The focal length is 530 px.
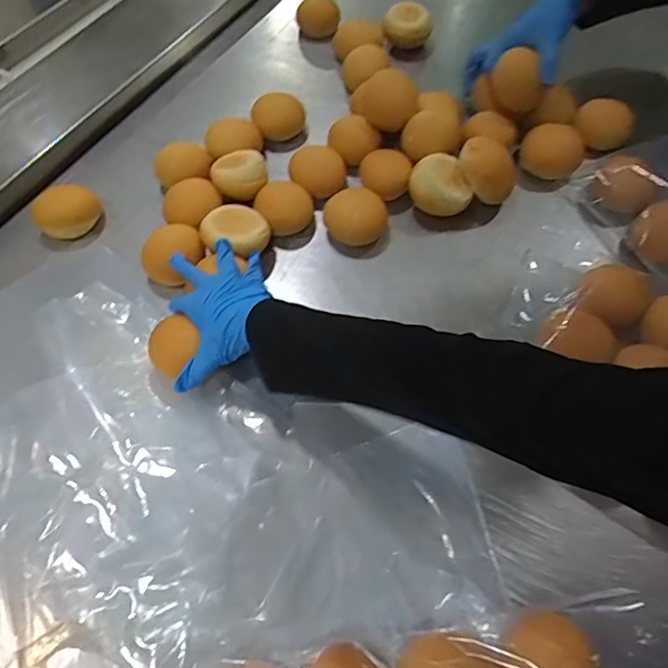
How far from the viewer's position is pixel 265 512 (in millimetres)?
526

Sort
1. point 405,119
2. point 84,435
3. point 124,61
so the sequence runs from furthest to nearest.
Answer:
point 124,61
point 405,119
point 84,435

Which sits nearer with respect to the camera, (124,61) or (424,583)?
(424,583)

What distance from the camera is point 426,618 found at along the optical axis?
486 mm

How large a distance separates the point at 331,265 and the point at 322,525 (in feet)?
1.046

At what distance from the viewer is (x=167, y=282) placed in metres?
0.676

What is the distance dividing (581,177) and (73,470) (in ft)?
2.330

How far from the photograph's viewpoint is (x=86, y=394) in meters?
0.565

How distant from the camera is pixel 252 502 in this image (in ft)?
1.739

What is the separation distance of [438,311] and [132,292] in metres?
0.389

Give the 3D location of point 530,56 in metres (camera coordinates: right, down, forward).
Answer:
(0.262, -0.369, 0.708)

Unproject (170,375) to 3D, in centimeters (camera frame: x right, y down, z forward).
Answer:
(-17.7, 4.6, 57.7)

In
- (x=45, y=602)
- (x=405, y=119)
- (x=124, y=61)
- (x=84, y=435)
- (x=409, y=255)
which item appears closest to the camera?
(x=45, y=602)

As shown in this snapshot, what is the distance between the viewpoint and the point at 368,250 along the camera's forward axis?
2.289 ft

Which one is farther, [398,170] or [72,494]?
[398,170]

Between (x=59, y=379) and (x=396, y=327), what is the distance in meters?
0.392

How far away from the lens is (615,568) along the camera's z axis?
0.502 m

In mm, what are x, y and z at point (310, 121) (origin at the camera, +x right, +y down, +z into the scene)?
(-40, -361, 904)

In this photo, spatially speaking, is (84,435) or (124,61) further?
(124,61)

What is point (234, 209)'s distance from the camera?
0.673m

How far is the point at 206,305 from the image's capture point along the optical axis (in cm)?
59.4

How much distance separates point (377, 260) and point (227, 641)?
0.449m

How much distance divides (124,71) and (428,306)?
0.795 metres
